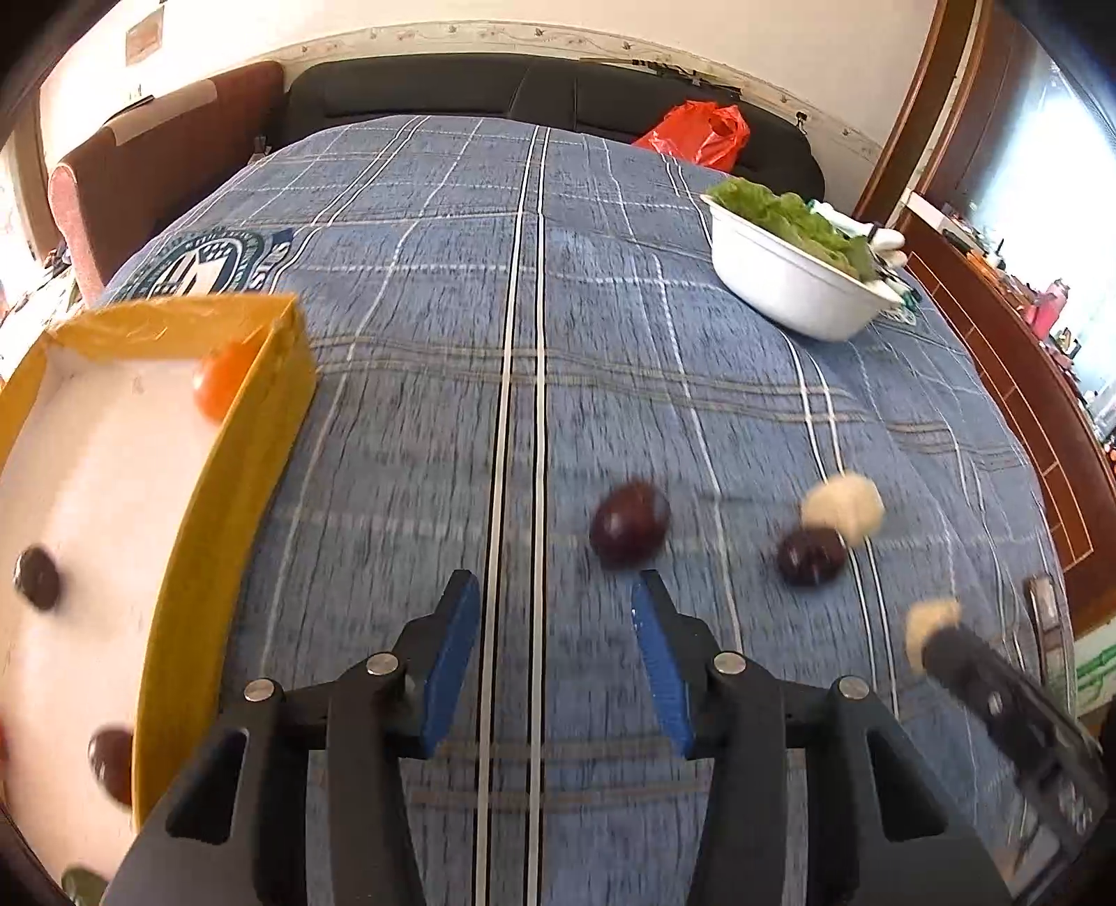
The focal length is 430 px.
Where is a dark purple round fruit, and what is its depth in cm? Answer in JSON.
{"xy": [629, 527], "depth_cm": 12.9}
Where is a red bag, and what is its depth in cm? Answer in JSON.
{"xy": [703, 133], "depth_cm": 68.1}
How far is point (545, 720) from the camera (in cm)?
11.0
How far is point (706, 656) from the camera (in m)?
0.079
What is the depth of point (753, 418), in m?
0.193
